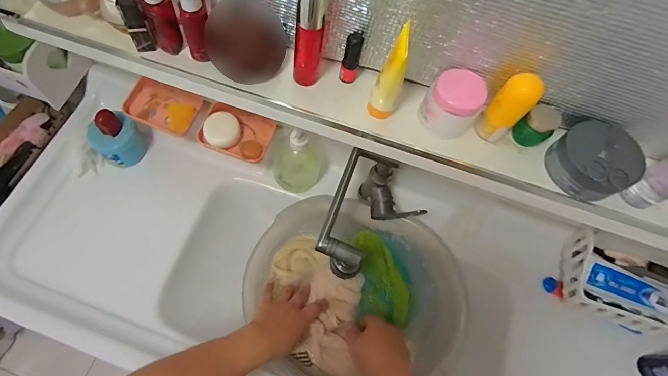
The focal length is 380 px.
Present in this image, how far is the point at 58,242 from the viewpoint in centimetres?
62.1

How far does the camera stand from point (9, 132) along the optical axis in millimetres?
654

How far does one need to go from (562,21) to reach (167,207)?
2.103ft

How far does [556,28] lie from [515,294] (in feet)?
1.536

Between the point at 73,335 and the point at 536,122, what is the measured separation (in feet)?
2.420

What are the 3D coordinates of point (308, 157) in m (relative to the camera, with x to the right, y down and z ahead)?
(-0.051, -0.056, 0.709)

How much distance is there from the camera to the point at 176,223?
68.1 cm

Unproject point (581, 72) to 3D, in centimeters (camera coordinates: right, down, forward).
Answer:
(24.7, -11.8, 41.8)

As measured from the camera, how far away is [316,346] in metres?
0.614

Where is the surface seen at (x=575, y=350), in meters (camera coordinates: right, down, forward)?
(0.395, 0.269, 0.690)

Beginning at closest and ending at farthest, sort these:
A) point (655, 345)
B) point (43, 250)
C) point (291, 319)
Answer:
point (291, 319)
point (43, 250)
point (655, 345)

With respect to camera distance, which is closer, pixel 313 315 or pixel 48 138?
pixel 313 315

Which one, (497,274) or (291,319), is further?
(497,274)

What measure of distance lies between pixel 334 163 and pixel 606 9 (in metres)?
0.443

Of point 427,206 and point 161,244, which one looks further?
point 427,206

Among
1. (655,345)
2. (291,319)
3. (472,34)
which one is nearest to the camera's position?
(472,34)

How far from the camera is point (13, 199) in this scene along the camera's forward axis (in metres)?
0.609

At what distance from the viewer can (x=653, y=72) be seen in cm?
40.8

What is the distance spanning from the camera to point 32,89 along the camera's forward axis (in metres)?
0.618

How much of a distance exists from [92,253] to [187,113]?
30.3cm

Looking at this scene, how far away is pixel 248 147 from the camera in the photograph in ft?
2.082

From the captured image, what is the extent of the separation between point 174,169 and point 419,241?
473mm

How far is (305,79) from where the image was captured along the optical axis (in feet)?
1.597
